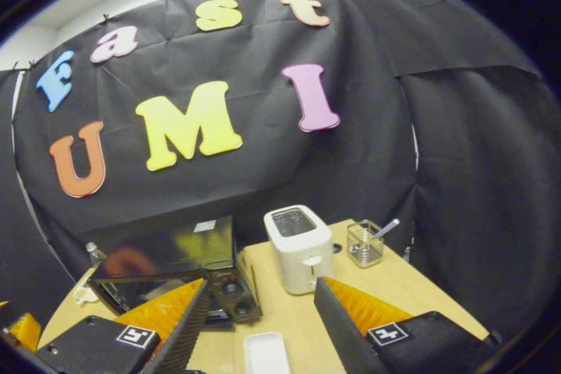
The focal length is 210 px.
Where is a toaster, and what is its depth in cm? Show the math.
Location: (299, 246)
Opposite edges: (276, 256), (332, 239)
Span in pixels = √((332 - 276)² + (256 - 239)²) = 59 px
Actual span ≈ 12.0 cm
Depth = focal length × actual span / span in pixels = 210 × 12.0 / 59 = 42.7 cm
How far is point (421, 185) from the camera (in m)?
0.78
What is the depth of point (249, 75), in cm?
67.1
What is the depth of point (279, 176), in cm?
75.9
